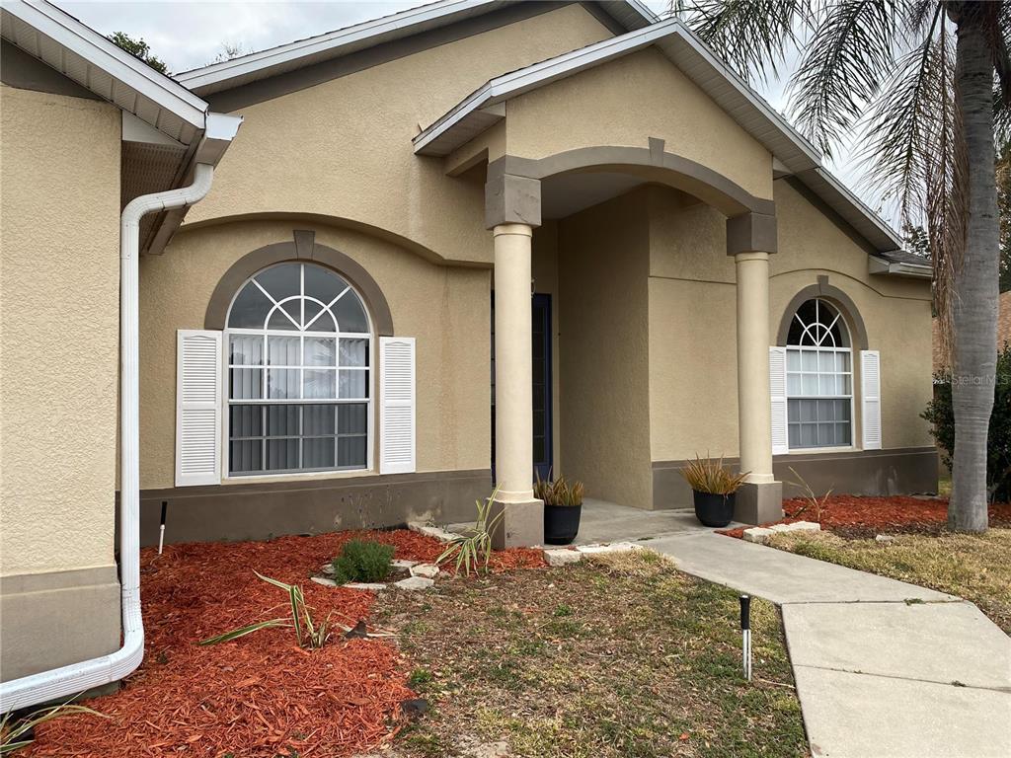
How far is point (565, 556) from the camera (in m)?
6.641
